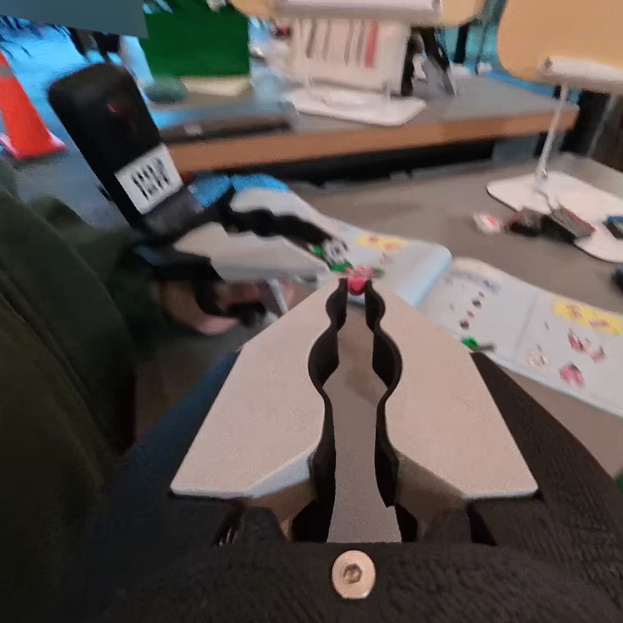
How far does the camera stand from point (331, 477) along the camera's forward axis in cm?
22.6

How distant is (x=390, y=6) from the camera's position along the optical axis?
45.2 centimetres

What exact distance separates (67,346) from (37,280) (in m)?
0.038

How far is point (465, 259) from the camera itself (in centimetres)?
39.6

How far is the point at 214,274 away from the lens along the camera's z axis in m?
0.211

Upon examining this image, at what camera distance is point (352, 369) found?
0.993 ft

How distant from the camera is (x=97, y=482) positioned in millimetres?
195

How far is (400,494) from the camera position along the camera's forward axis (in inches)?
2.80

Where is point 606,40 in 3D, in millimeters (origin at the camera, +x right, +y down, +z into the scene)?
(328, -298, 375)

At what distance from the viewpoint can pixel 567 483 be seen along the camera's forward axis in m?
0.060

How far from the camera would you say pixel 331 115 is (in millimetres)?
563

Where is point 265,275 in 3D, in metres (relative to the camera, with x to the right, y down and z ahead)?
(-0.021, -0.018, 0.195)

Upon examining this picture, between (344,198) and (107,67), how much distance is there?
35.3 cm

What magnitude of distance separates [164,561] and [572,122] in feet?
2.730

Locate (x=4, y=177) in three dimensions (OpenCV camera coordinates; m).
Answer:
(-0.212, -0.094, 0.296)
